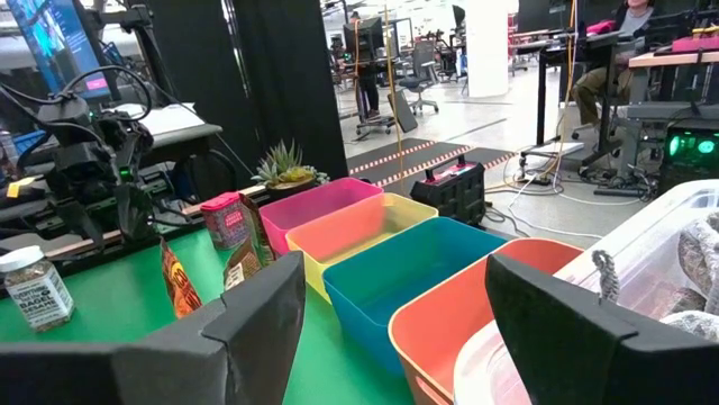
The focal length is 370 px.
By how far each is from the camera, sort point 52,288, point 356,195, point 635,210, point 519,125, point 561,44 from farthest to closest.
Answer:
point 519,125, point 561,44, point 635,210, point 356,195, point 52,288

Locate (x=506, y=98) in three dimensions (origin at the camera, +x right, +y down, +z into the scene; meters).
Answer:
(2.078, -1.549, 5.349)

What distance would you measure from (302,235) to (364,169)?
312.4cm

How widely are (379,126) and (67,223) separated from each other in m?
4.690

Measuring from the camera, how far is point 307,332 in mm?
410

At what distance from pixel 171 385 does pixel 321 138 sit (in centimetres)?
244.9

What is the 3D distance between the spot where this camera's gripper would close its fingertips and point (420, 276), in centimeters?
37.8

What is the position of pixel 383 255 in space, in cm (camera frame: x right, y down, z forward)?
(2.3, 6.2, 44.0)

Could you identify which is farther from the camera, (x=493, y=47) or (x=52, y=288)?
(x=493, y=47)

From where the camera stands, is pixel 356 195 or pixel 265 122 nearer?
pixel 356 195

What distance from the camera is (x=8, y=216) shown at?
81.8 cm

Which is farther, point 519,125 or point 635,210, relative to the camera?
point 519,125

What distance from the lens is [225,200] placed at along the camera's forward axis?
612 millimetres

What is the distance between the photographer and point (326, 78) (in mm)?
2273

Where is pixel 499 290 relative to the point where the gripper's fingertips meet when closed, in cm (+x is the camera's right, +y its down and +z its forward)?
(2.5, 0.5, -1.2)

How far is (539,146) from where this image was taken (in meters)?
3.123

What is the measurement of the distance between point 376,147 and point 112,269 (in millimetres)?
3752

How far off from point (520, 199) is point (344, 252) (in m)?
2.306

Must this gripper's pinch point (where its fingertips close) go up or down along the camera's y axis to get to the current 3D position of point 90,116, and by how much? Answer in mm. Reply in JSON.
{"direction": "up", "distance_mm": 147}

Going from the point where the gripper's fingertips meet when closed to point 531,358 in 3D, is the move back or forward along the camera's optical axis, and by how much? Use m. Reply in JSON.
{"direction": "back", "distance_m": 0.027}

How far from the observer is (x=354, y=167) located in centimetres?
373.9

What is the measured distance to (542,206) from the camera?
2.430m

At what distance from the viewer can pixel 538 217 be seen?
2.289 metres

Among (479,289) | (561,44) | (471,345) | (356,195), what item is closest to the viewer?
(471,345)

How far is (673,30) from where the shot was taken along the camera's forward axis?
8.439 feet

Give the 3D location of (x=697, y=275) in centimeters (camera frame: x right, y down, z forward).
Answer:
(20.8, 4.5, 22.6)

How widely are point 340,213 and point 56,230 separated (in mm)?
405
